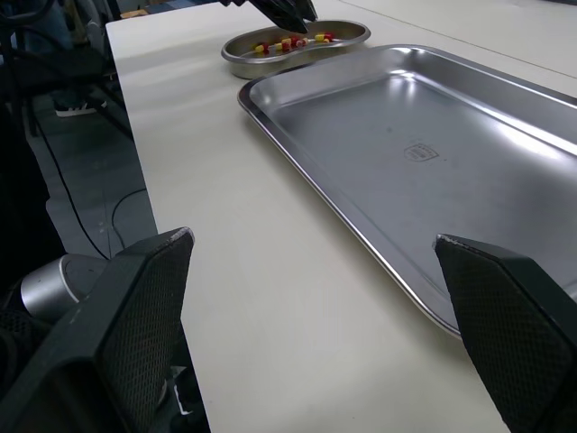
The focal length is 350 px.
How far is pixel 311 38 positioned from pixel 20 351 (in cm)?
45.7

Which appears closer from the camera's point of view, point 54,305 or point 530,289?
point 530,289

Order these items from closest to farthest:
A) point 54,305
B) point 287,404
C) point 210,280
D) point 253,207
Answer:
point 287,404 → point 210,280 → point 253,207 → point 54,305

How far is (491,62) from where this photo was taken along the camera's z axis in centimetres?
37.2

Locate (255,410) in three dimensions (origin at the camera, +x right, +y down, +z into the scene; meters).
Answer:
(-0.014, 0.077, 0.139)

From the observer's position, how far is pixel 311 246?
20.1 centimetres

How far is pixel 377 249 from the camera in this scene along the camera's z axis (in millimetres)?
173

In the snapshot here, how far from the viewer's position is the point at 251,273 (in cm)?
19.0

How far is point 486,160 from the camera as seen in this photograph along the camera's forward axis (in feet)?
0.81

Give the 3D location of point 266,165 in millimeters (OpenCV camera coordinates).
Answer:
(-17, -39, 264)

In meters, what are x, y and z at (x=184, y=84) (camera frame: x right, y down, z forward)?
(-0.119, -0.151, 0.395)

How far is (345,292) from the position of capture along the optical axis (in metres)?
0.18

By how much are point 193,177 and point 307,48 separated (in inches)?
8.44

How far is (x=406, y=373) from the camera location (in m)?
0.14

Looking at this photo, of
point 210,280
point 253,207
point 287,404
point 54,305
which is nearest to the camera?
point 287,404

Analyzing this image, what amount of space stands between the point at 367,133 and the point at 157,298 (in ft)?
0.81

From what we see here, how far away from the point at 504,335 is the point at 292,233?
0.479ft

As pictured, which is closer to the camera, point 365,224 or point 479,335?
point 479,335

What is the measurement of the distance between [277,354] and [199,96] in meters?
0.29

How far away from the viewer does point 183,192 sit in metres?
0.25

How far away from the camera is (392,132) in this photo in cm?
28.6

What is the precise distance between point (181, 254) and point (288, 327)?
0.290 feet

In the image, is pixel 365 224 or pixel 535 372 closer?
pixel 535 372
